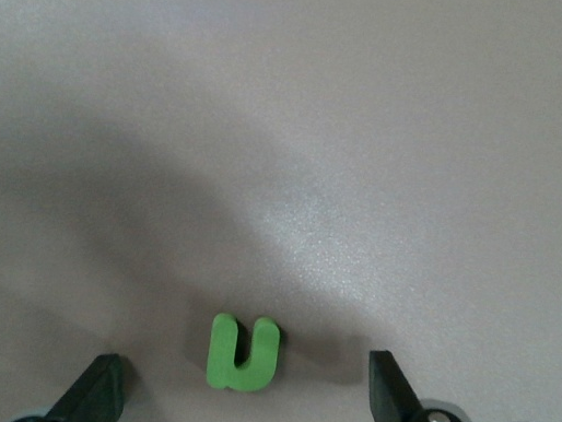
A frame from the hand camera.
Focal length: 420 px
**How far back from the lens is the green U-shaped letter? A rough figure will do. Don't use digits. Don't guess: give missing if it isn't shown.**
One hundred forty-three millimetres.

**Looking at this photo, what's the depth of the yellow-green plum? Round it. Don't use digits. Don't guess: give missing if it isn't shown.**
missing

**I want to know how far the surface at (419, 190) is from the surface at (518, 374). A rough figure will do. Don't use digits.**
Eighty-two millimetres.

